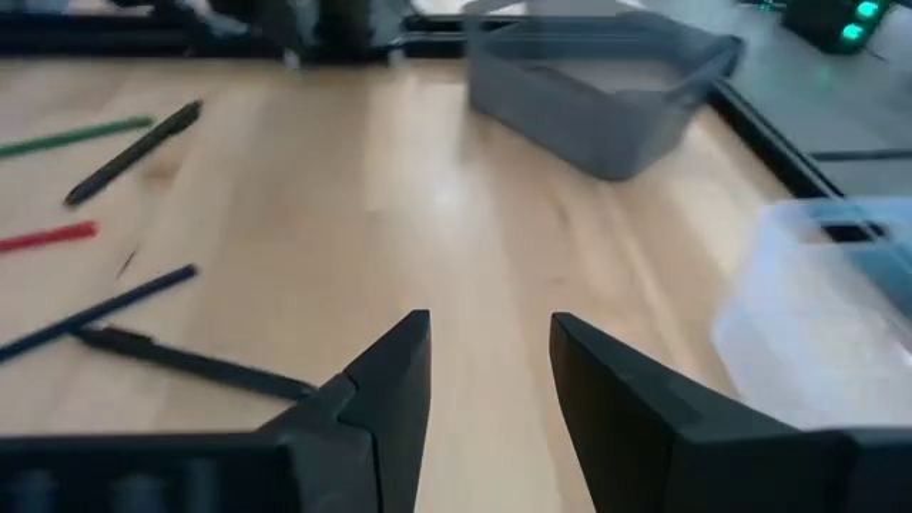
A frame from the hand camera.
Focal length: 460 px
<question>For someone facing the lens head-on, which arm, right or left, would have to reach across their body to touch the red stick @ (80, 230)?</question>
<answer>left</answer>
<question>As the camera sees it, are both 'the gripper isn't left of the red stick @ (80, 230)' and 'the red stick @ (80, 230) isn't right of the gripper' true?</question>
<answer>yes</answer>
